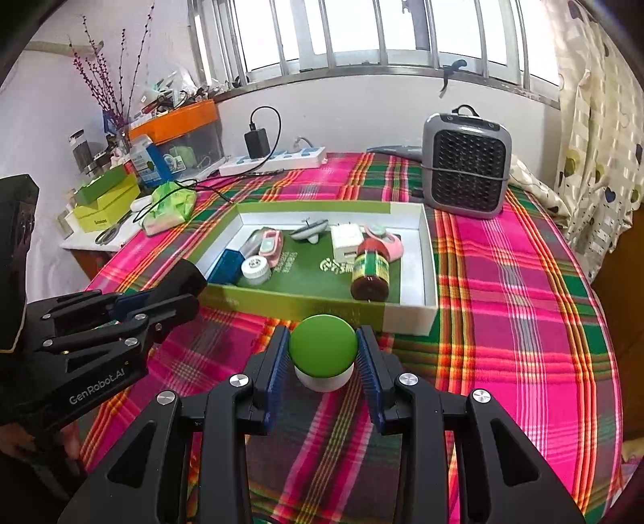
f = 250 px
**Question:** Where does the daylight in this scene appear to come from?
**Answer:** It appears to come from the bright windows at the back of the room.

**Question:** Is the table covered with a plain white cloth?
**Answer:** No, it is covered with a colourful plaid cloth.

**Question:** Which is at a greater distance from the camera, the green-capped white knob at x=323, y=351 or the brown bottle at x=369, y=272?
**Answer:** brown bottle

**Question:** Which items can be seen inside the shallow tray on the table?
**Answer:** The tray holds a brown bottle, pink and white objects, a blue object, a grey object and a small round white item.

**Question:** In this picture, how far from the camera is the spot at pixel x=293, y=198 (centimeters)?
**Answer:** 37.7

